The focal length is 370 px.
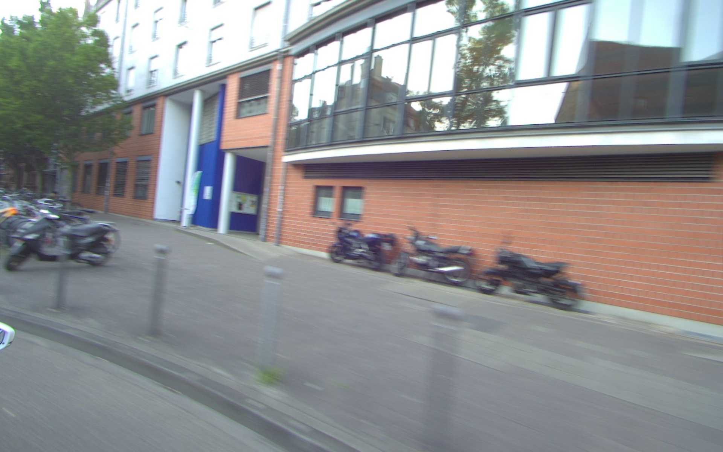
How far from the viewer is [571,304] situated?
23.1 feet

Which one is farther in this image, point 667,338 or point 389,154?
point 389,154

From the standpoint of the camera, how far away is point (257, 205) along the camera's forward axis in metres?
19.3

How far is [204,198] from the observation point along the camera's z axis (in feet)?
60.9

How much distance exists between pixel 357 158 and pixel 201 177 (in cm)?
1159

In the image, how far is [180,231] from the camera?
16.5m

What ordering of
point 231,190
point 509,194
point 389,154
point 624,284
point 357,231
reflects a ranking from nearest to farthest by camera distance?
point 624,284, point 509,194, point 389,154, point 357,231, point 231,190

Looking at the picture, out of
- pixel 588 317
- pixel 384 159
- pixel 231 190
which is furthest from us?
pixel 231 190

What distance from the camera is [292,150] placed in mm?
12912

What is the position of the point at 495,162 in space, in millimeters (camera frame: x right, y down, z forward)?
(3189, -1693, 8929)

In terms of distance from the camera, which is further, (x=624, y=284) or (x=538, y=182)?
(x=538, y=182)

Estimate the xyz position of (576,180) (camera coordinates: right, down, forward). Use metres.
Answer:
(4.44, -1.12, 7.75)

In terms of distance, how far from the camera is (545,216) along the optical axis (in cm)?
812

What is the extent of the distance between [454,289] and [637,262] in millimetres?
3495

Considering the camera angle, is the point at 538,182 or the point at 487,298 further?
the point at 538,182

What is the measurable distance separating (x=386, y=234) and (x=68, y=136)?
1827cm

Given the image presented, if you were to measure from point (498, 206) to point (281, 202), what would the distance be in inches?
313

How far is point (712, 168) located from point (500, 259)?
383 cm

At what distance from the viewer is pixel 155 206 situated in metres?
21.2

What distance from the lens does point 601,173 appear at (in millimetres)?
7545

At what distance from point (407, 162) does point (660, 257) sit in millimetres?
6088

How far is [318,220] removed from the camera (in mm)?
12573

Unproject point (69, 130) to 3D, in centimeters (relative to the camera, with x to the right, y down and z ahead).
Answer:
(-1473, -507, 1861)
